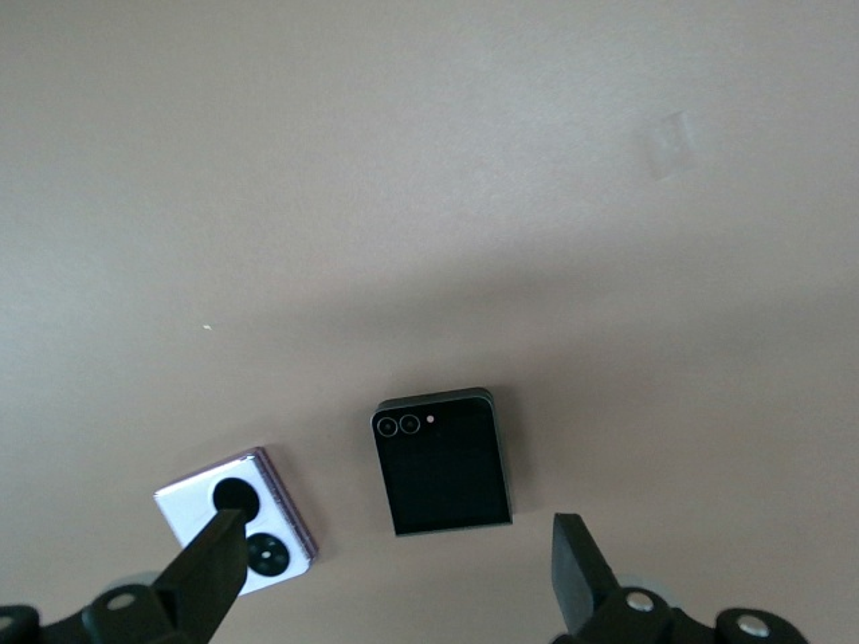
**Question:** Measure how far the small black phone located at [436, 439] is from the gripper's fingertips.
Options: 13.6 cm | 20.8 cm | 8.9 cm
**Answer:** 13.6 cm

